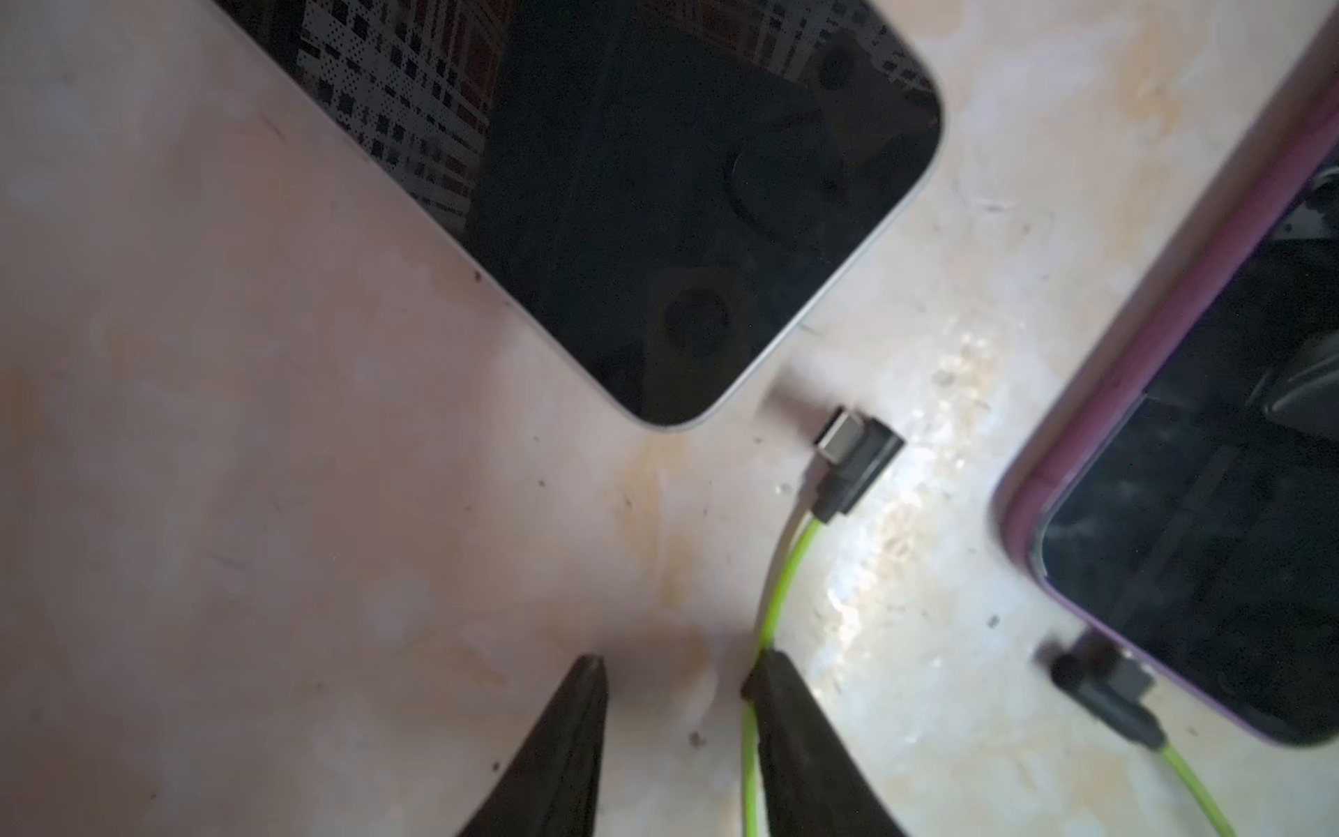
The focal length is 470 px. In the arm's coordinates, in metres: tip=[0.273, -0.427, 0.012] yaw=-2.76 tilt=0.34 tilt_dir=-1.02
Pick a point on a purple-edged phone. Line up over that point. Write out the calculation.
Purple-edged phone: at (1174, 515)
Spot straight below the gripper: (677, 672)
Error right in the image ≈ 0.086 m
Error up in the image ≈ 0.035 m
Image right, in the arm's axes = (cos(yaw), sin(yaw)) = (cos(-2.76), sin(-2.76)) = (-0.928, -0.372)
Image up, in the arm's axes = (-sin(yaw), cos(yaw)) = (0.372, -0.928)
Move = error right · image right + error up · image up = 0.086 · (-0.928, -0.372) + 0.035 · (0.372, -0.928) = (-0.067, -0.064) m
Goal = tip + move = (0.273, -0.427) + (-0.067, -0.064) = (0.206, -0.491) m
Length of the move = √((-0.067)² + (-0.064)²) = 0.093 m
Lined up before the move (within 0.02 m)? 0.093 ≥ 0.02, so no
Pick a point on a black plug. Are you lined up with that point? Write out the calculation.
Black plug: at (858, 443)
Spot straight below the gripper: (677, 672)
Error right in the image ≈ 0.033 m
Error up in the image ≈ 0.046 m
Image right, in the arm's axes = (cos(yaw), sin(yaw)) = (cos(-2.76), sin(-2.76)) = (-0.928, -0.372)
Image up, in the arm's axes = (-sin(yaw), cos(yaw)) = (0.372, -0.928)
Move = error right · image right + error up · image up = 0.033 · (-0.928, -0.372) + 0.046 · (0.372, -0.928) = (-0.014, -0.055) m
Goal = tip + move = (0.273, -0.427) + (-0.014, -0.055) = (0.259, -0.482) m
Length of the move = √((-0.014)² + (-0.055)²) = 0.057 m
Lined up (within 0.02 m)? 0.057 ≥ 0.02, so no
